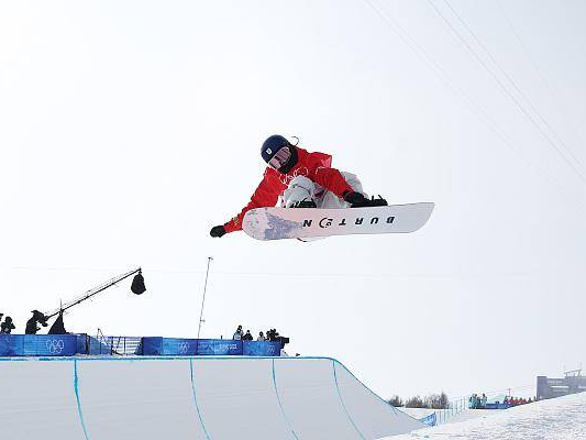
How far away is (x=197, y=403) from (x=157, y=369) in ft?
2.35

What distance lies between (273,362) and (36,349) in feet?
19.1

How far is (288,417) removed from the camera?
33.8ft

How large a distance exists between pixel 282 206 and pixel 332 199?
0.64m

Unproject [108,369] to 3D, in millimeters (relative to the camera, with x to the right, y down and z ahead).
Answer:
(-2213, 1785, 8048)

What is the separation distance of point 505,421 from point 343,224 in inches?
154

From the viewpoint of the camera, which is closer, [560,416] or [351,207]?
[560,416]

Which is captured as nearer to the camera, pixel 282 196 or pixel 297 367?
pixel 282 196

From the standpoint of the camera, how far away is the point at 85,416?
24.3 ft

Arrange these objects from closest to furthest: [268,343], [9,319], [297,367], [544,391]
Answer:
[297,367] < [9,319] < [268,343] < [544,391]

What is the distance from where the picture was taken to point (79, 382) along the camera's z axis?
759 centimetres

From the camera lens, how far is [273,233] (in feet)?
27.5

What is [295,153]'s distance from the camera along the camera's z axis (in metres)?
7.84

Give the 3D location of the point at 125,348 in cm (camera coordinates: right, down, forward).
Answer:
(-423, 325, 1701)

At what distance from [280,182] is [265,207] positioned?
1.21ft

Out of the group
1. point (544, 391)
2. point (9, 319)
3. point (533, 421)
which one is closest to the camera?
point (533, 421)

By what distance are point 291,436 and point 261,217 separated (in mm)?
3666

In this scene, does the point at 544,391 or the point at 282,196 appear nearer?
the point at 282,196

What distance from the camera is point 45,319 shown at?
18.2 metres

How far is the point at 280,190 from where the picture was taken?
8.43 m

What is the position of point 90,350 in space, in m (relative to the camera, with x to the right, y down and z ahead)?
(-4.74, 3.06, 15.76)

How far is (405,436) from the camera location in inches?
151

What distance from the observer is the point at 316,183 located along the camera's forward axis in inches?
319
